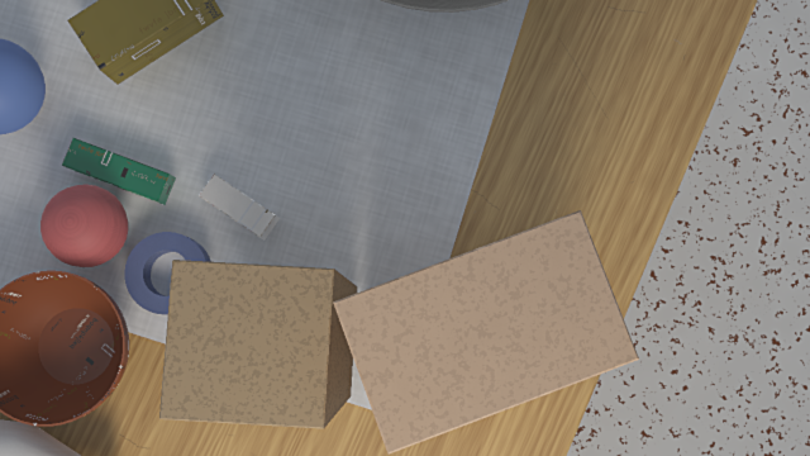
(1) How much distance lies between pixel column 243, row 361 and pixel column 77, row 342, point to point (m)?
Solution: ~0.252 meters
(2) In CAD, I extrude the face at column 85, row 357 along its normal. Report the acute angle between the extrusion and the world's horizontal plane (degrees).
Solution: ~90 degrees
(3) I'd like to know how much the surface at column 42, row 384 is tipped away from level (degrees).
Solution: ~52 degrees
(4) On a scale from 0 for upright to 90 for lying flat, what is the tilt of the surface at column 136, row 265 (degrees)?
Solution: ~89 degrees
